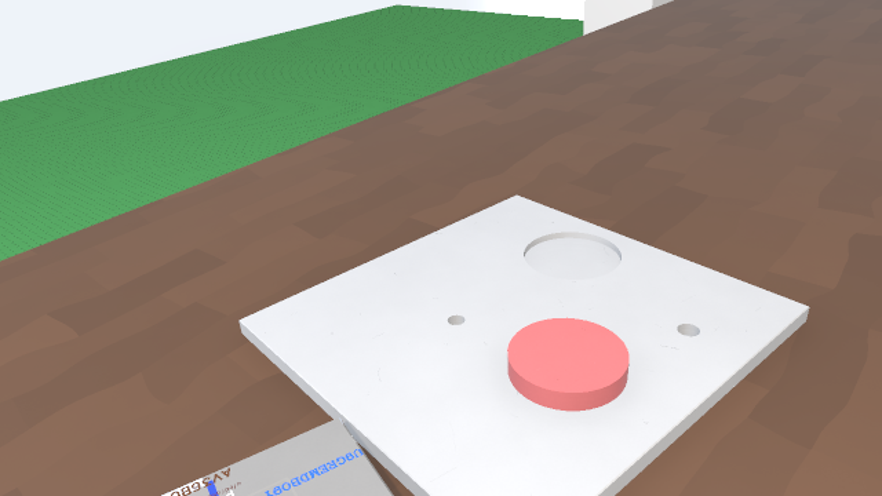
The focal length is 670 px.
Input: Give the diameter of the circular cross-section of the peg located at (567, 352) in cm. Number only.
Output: 4.9
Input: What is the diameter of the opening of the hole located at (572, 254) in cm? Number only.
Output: 5.2
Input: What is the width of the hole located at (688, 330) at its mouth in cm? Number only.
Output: 1.0
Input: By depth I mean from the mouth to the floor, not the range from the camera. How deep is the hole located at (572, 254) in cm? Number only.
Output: 0.4
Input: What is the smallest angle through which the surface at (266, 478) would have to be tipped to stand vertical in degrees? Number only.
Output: 90
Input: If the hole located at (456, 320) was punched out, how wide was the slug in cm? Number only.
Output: 0.8
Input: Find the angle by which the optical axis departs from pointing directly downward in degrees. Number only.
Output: 61
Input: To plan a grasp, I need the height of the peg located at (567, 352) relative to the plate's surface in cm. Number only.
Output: 0.9
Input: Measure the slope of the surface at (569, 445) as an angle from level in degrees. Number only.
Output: 0
